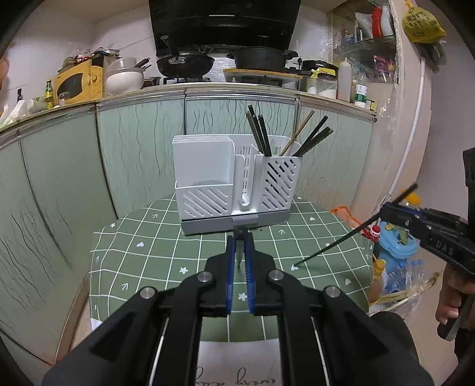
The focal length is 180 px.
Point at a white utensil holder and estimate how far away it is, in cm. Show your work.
Position in the image: (263, 185)
Edge pixels: (234, 134), (242, 214)
Span in pixels = sqrt((242 - 234)^2 + (214 - 134)^2) = 80 px
True span ≈ 16.4 cm
Depth = focal length * true span / span in pixels = 180 * 16.4 / 80 = 36.9 cm
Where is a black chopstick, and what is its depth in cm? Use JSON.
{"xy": [327, 130], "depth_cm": 27.3}
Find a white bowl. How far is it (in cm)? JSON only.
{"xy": [126, 81], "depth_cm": 55.3}
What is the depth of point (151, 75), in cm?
98.6
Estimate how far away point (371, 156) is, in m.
0.733
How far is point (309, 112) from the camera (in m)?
0.654
